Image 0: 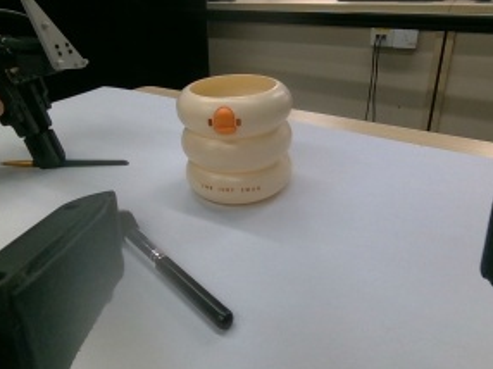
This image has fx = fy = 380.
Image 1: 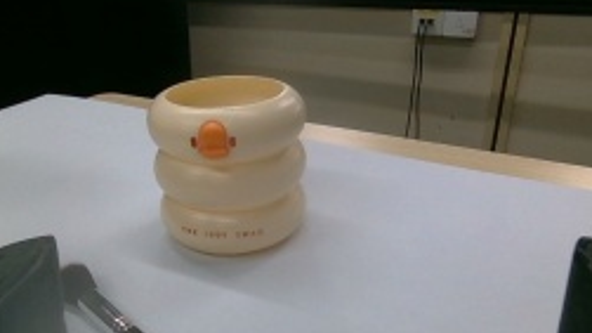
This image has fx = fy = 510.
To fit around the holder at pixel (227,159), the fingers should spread 9.6 centimeters.
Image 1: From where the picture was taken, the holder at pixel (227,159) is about 29.9 centimeters away.
